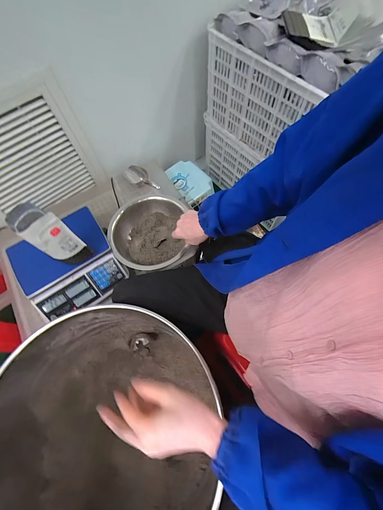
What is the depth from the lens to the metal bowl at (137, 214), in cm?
78.1
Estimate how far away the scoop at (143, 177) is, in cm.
89.0
